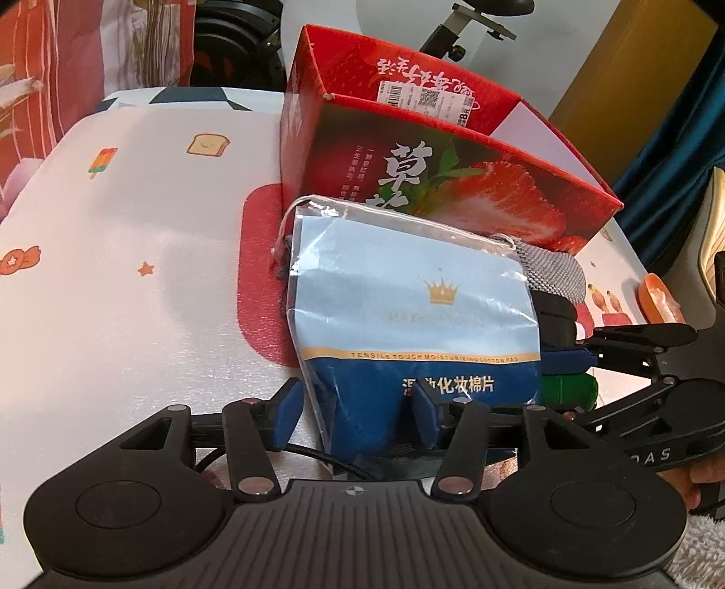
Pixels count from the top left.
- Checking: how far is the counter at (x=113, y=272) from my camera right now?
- 19.7 cm.
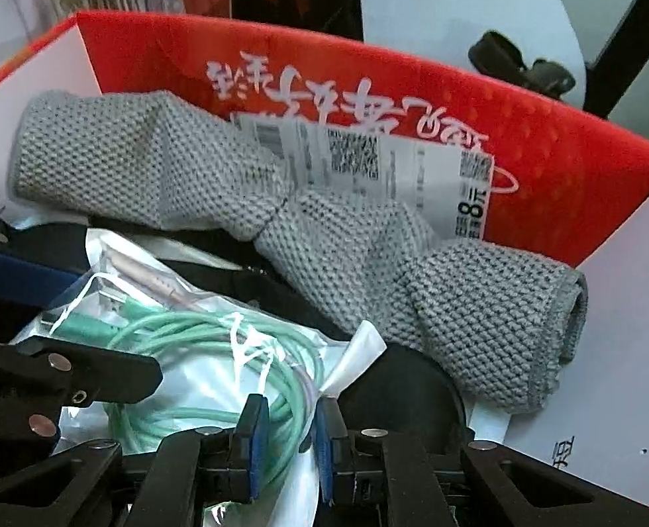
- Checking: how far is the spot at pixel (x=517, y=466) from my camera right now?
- 7.9 cm.
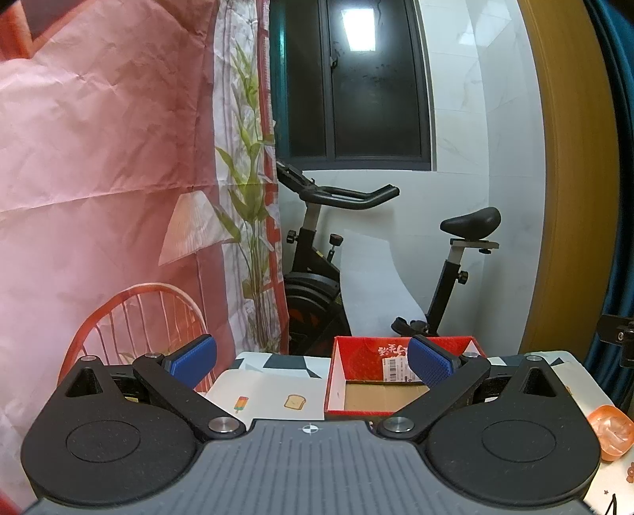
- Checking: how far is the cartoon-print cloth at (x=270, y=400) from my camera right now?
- 59.8 cm.
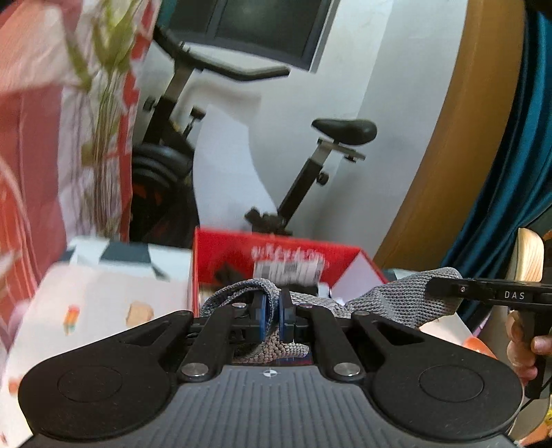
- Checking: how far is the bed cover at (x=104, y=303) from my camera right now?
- 34.3 cm.
